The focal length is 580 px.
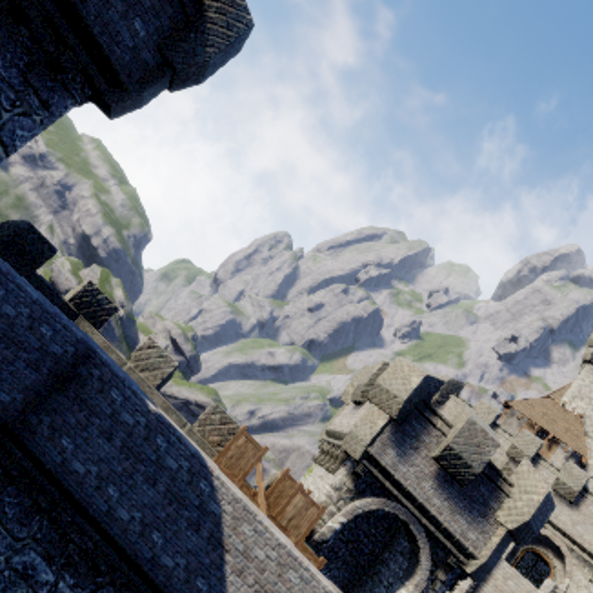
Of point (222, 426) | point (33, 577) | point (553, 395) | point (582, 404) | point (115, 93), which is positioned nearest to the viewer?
point (115, 93)

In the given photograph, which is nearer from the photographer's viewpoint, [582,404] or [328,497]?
[328,497]

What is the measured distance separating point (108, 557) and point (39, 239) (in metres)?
8.87

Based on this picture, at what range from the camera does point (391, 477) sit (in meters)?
19.3

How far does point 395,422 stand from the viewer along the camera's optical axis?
64.4 feet

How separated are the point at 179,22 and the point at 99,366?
28.0ft

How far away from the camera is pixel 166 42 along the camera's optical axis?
33.6 ft

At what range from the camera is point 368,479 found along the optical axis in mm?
19698

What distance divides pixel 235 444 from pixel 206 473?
156 inches

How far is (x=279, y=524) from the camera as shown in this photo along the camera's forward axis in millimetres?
18109

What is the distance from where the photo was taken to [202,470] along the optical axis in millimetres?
14687

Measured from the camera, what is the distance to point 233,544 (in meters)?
14.5

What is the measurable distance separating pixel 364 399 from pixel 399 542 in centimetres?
551

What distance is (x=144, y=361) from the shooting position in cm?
1915

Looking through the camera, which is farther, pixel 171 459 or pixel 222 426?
pixel 222 426

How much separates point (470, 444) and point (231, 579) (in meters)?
8.80

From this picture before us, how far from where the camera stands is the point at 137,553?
14.2 metres

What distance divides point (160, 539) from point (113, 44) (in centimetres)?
1094

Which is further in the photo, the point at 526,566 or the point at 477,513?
the point at 526,566

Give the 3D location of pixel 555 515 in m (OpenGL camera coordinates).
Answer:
(15.04, -12.42, -34.70)

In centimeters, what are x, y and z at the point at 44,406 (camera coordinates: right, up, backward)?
(-602, -254, -1452)

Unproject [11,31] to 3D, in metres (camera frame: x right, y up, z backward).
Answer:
(-4.49, 4.22, -8.95)

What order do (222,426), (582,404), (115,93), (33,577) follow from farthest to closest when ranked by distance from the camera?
1. (582,404)
2. (222,426)
3. (33,577)
4. (115,93)
